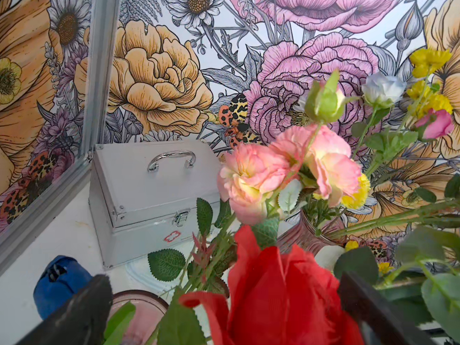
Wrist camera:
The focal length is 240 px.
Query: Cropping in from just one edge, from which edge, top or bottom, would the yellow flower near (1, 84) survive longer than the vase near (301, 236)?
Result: Bottom
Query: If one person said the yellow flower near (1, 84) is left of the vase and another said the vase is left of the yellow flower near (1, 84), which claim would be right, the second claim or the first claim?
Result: The first claim
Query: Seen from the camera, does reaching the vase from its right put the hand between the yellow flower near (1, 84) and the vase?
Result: No
